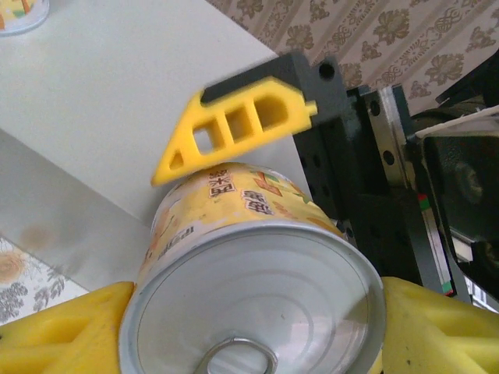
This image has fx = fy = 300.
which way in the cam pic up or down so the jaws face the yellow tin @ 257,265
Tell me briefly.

Going by the hand-eye camera, the hand must shift toward the yellow tin @ 257,265 up.

